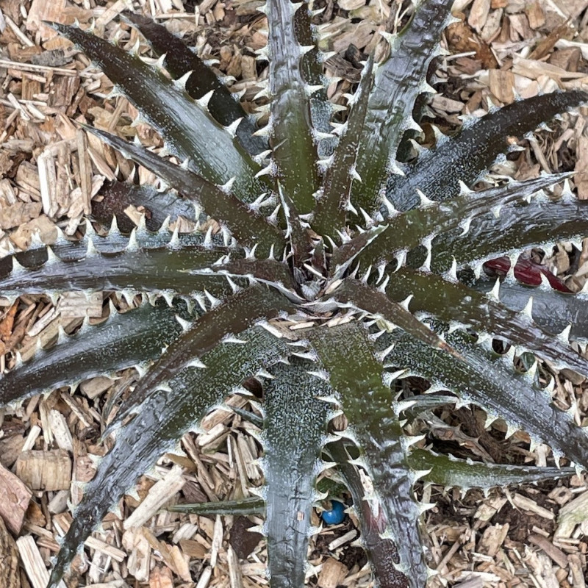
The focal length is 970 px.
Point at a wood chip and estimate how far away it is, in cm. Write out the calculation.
Position in the image: (156, 497)
Edges: (126, 528), (181, 470)
Size in the image = √((181 - 126)² + (528 - 470)²) = 80 px
True size ≈ 4.5 cm
Distance from the camera = focal length × true size / size in the image = 970 × 4.5 / 80 = 54.6 cm
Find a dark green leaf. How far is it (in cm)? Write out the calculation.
Position in the image: (174, 115)
Edges: (54, 23), (262, 192)
Size in the image = √((262 - 54)² + (192 - 23)²) = 268 px
True size ≈ 13.3 cm
Distance from the camera = focal length × true size / size in the image = 970 × 13.3 / 268 = 48.1 cm
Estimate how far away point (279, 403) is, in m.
0.474
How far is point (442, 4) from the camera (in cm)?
45.8
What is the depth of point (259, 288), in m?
0.443
